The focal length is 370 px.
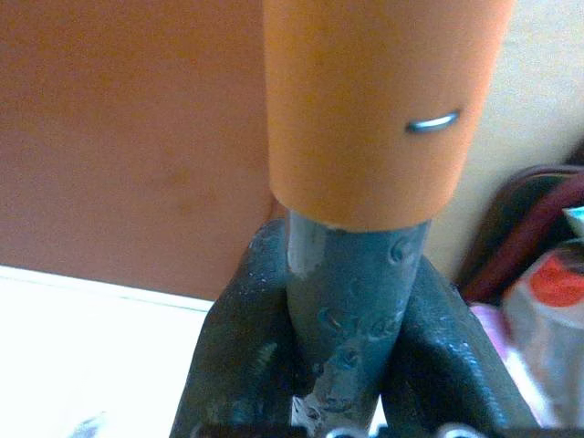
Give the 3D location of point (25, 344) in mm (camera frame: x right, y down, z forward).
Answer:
(-602, 276, 816)

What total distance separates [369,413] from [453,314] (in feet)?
0.095

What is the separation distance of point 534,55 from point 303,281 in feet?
2.550

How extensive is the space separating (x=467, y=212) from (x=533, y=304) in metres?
0.243

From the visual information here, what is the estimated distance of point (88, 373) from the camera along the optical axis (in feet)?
2.656

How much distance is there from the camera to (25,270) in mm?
901

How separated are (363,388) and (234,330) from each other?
0.089ft

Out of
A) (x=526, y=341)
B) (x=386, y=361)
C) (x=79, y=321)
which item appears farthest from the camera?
(x=79, y=321)

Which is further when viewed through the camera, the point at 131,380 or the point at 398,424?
the point at 131,380

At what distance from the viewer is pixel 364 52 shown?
0.045 meters

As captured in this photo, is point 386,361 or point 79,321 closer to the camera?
point 386,361

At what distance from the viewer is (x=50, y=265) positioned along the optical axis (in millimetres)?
918

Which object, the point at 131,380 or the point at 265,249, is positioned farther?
the point at 131,380

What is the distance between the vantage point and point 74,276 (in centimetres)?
95.1

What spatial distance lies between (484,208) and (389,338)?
2.904 ft

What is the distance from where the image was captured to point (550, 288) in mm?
658

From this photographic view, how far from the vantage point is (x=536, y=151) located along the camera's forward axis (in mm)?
779

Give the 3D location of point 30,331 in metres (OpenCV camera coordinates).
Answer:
(-0.606, 0.255, 0.839)

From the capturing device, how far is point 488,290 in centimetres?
80.0

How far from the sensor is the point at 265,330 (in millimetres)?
61

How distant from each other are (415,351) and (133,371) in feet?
3.046

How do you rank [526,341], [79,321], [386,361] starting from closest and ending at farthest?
[386,361], [526,341], [79,321]

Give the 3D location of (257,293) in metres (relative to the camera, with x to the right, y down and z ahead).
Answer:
(-0.007, 0.013, 0.065)
